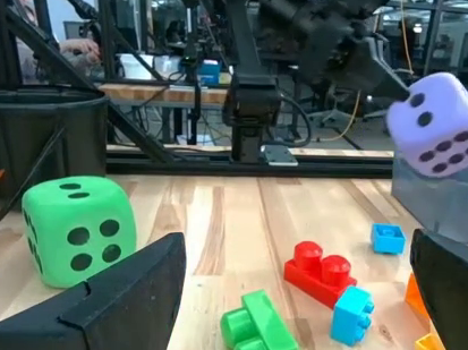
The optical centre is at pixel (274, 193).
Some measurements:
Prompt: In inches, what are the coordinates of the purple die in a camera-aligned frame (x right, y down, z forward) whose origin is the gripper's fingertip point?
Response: (6.4, -2.9, 10.4)

